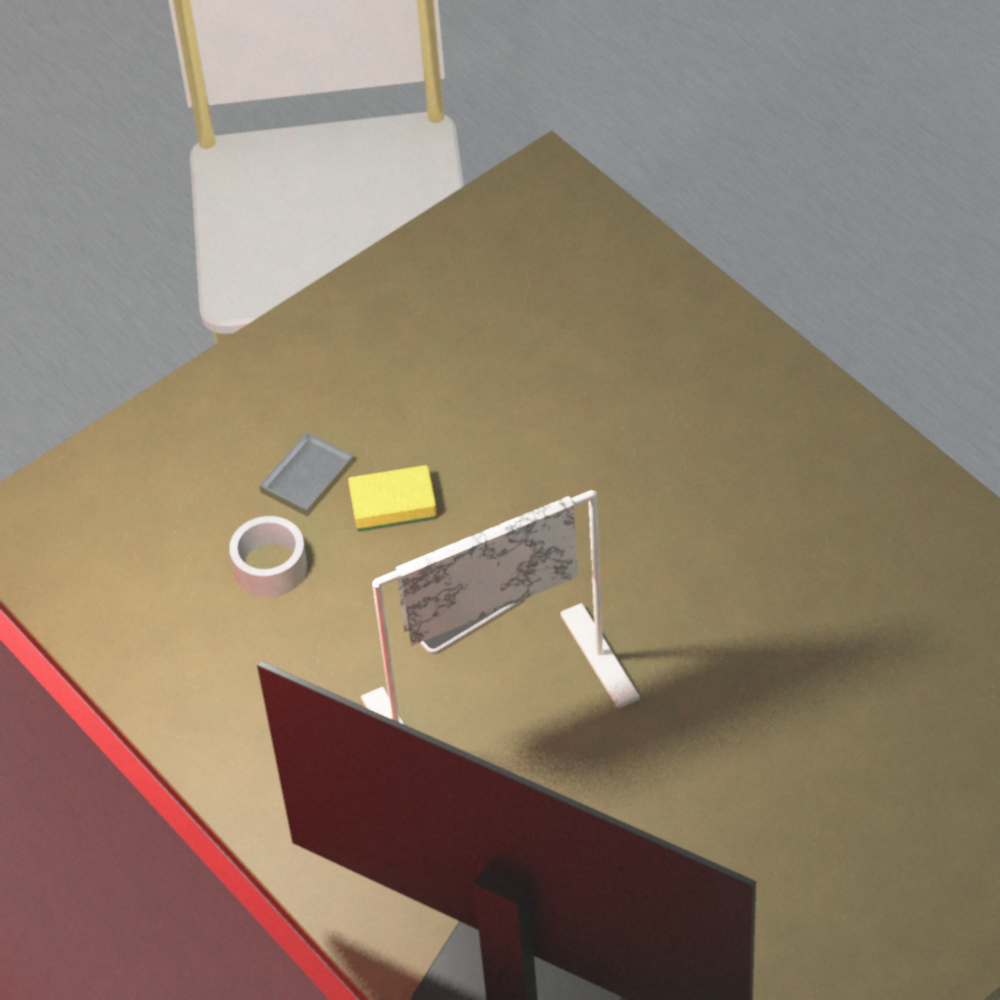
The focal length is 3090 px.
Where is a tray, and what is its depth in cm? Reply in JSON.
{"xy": [306, 474], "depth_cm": 409.4}
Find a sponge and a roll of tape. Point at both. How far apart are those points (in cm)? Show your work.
Sponge: at (392, 498), depth ≈ 402.7 cm
Roll of tape: at (264, 536), depth ≈ 401.5 cm
Difference across the image ≈ 17.3 cm
Depth difference = 402.7 - 401.5 = 1.2 cm
Distance = sqrt(difference across the image^2 + depth difference^2) = sqrt(17.3^2 + 1.2^2) = 17.3 cm
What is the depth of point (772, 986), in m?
3.598
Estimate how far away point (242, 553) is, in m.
4.004
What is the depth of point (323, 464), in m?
4.103
